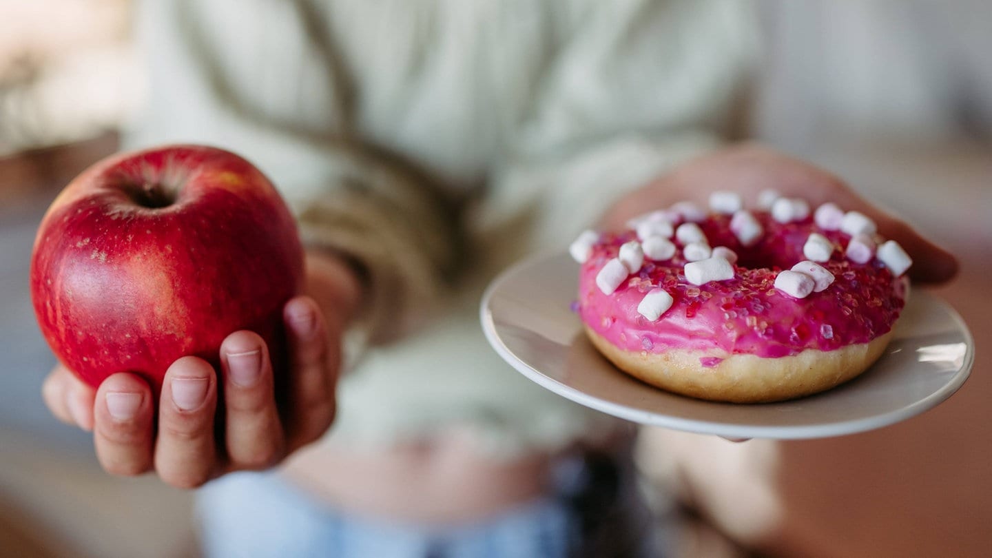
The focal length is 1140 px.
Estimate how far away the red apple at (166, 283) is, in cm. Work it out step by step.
Edges: (29, 273), (303, 273)
True size: about 7.8 cm
Apparent size = 303 - 29 = 274 px
Depth = focal length * true size / apparent size = 1140 * 7.8 / 274 = 32.5 cm
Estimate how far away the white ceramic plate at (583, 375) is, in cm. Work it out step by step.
Edges: (480, 322), (970, 372)
True size: about 14.0 cm
Apparent size = sqrt((970 - 480)^2 + (372 - 322)^2) = 493 px
Depth = focal length * true size / apparent size = 1140 * 14.0 / 493 = 32.4 cm
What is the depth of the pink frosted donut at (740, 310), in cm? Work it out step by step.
Edges: (578, 293), (908, 293)
True size: about 9.5 cm
Apparent size = 908 - 578 = 330 px
Depth = focal length * true size / apparent size = 1140 * 9.5 / 330 = 32.8 cm
